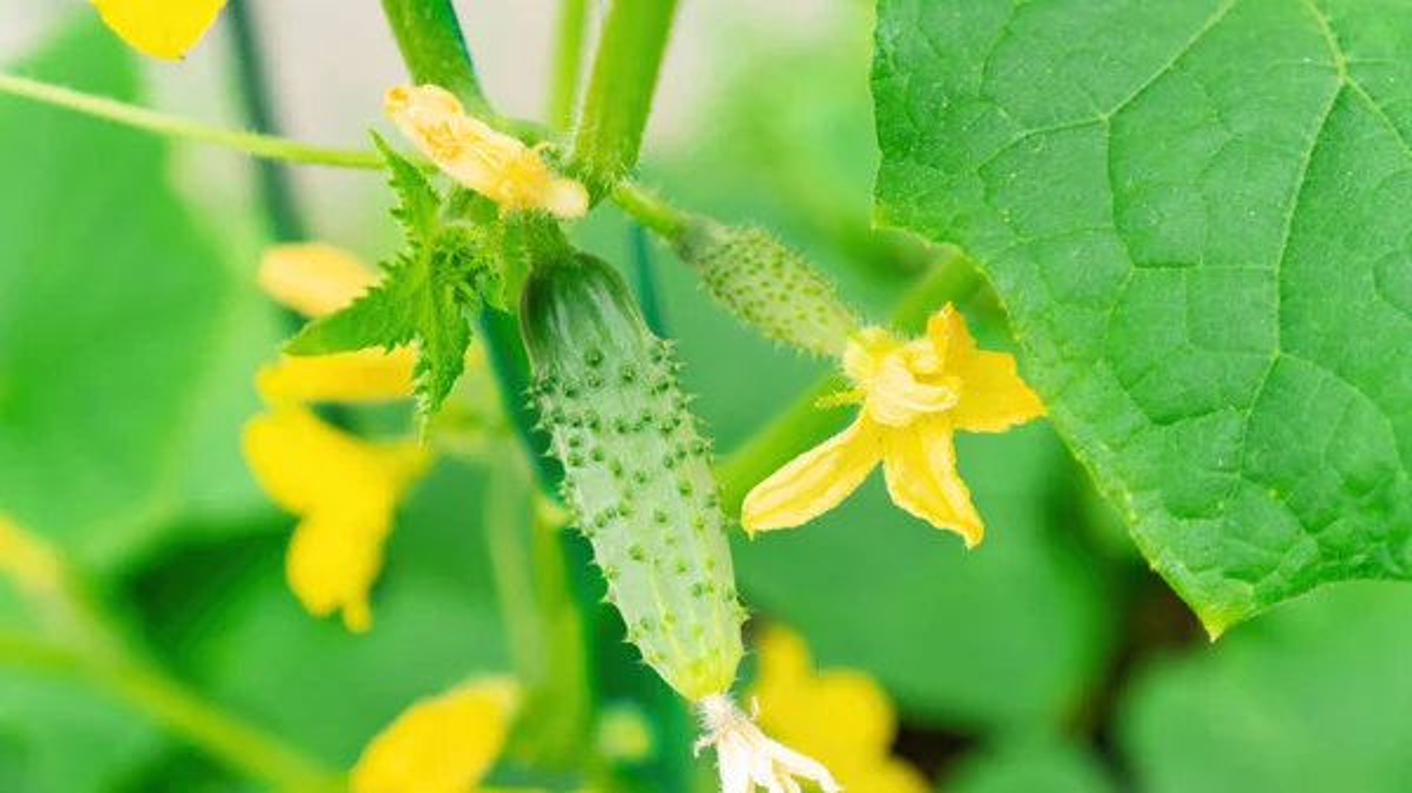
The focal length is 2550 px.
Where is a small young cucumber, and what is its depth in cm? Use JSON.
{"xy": [634, 469], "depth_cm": 31.5}
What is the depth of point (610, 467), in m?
0.32
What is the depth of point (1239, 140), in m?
0.32
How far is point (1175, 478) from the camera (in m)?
0.31
